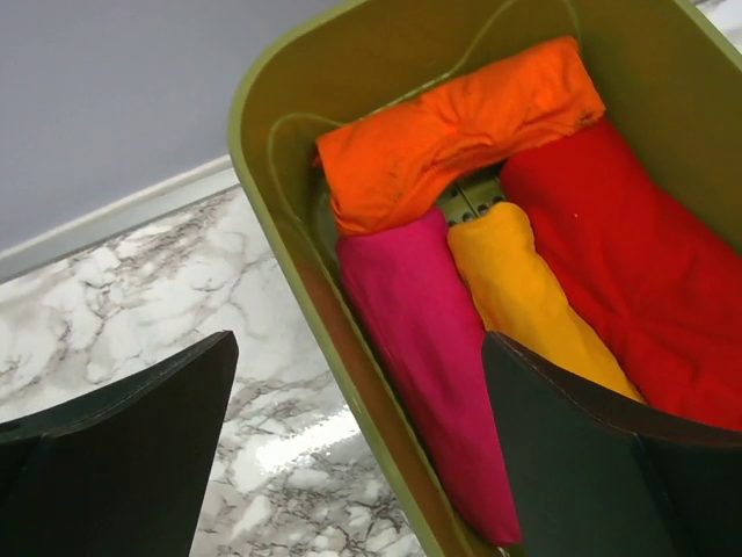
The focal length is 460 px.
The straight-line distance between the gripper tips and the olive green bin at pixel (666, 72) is 284 millimeters.
